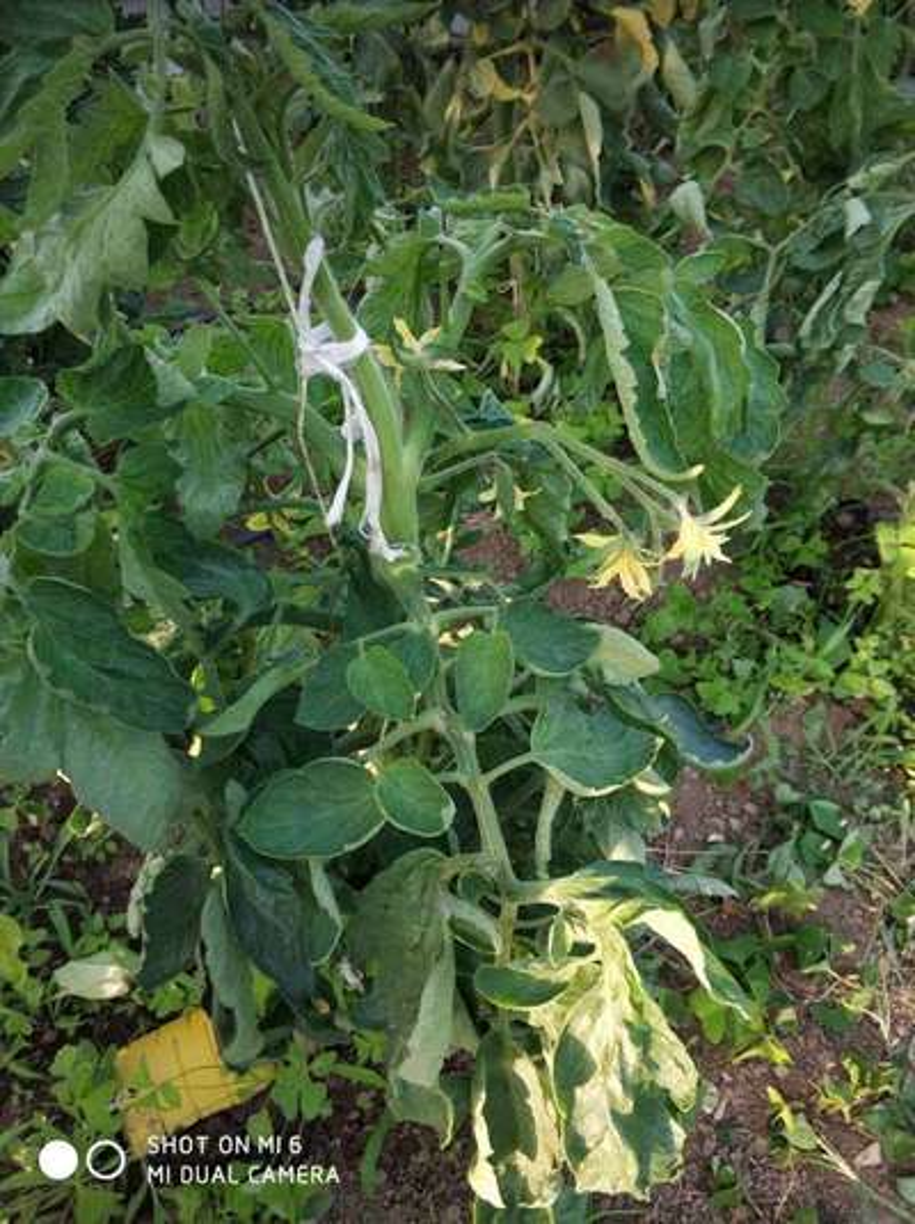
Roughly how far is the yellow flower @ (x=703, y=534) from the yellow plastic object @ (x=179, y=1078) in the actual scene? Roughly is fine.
61 cm
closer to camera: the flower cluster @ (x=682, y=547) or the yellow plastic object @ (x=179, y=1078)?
the flower cluster
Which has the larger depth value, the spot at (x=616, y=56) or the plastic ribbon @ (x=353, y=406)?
the spot at (x=616, y=56)
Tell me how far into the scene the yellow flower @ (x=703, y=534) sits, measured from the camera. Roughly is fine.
81 cm
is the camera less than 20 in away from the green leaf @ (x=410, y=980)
no
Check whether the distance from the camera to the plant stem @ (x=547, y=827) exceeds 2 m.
no
